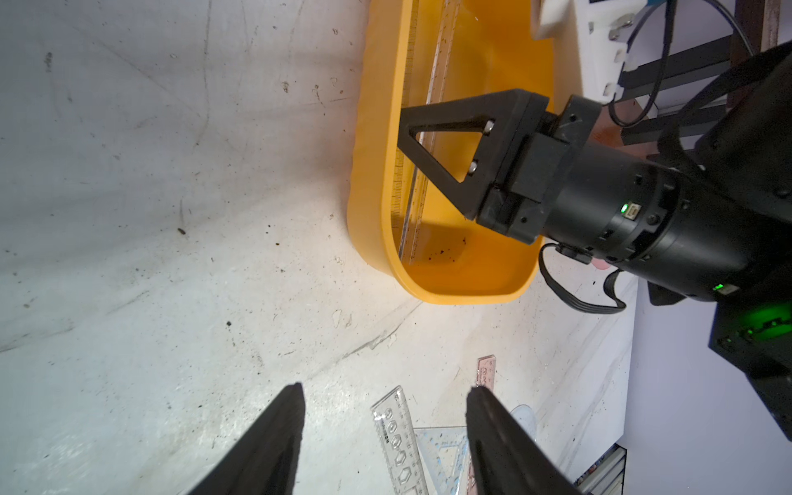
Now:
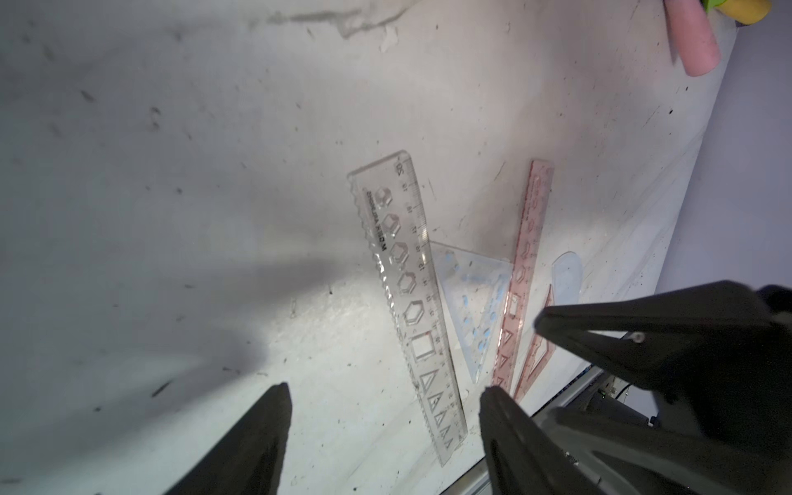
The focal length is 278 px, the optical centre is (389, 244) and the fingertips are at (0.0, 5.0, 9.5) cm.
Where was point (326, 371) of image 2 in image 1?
out of view
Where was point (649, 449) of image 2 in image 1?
out of view
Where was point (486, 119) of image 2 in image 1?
[445, 351]
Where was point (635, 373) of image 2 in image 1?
out of view
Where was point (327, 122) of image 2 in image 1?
[362, 387]
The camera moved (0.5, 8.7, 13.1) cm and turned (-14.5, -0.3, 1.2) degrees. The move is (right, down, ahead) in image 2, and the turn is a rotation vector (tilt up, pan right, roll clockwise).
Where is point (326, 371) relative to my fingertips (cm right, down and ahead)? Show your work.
Match in image 1: out of view, so can't triangulate
Estimated depth ≈ 12.5 cm
Right of the camera ≈ -2.8 cm
Down from the camera ≈ 5.4 cm
From the fingertips = (right, down, depth) − fingertips = (-2.8, 5.4, 12.5) − (0.0, 5.0, 9.5) = (-2.8, 0.4, 3.0) cm
Would the fingertips close on that exact spot? no
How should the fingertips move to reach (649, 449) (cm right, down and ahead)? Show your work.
Match in image 1: out of view, so can't triangulate
Estimated depth ≈ 9.2 cm
Right of the camera ≈ 8.6 cm
Down from the camera ≈ 6.4 cm
From the fingertips = (right, down, depth) − fingertips = (8.6, 6.4, 9.2) − (0.0, 5.0, 9.5) = (8.6, 1.4, -0.3) cm
Would the fingertips close on that exact spot? no
